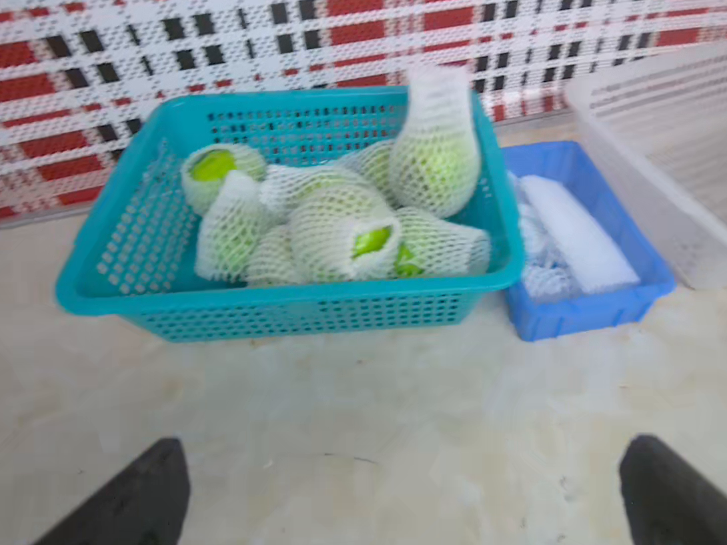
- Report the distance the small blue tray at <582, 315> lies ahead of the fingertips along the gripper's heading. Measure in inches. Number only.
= 9.4
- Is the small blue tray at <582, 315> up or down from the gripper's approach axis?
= down
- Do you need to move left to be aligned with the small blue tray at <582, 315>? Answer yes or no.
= no
